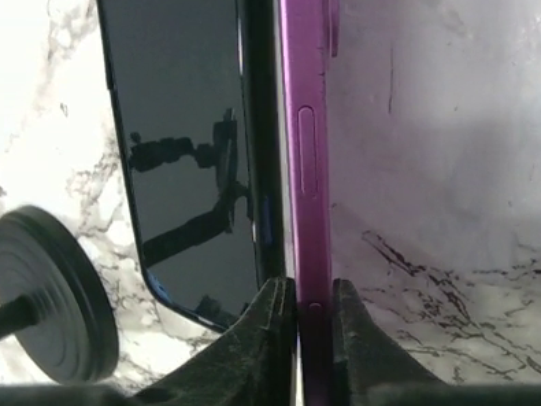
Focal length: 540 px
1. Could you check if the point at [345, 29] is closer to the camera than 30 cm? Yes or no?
yes
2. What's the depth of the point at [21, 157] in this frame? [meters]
The depth is 0.313 m.
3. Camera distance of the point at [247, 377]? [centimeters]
Estimated at 8.0 cm.
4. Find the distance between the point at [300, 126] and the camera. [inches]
I'd say 3.9 in.
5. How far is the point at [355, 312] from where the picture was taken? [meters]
It's 0.110 m away.
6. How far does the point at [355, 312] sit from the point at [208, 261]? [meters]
Roughly 0.108 m in a straight line.
